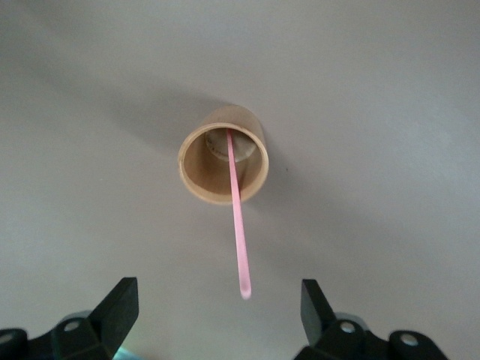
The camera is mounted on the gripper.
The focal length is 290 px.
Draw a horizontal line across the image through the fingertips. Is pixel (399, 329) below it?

Yes.

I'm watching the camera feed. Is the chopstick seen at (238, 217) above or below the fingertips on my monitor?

In the photo, the chopstick seen at (238, 217) is above the fingertips.

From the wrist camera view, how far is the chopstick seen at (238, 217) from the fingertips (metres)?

Close to 0.10m.

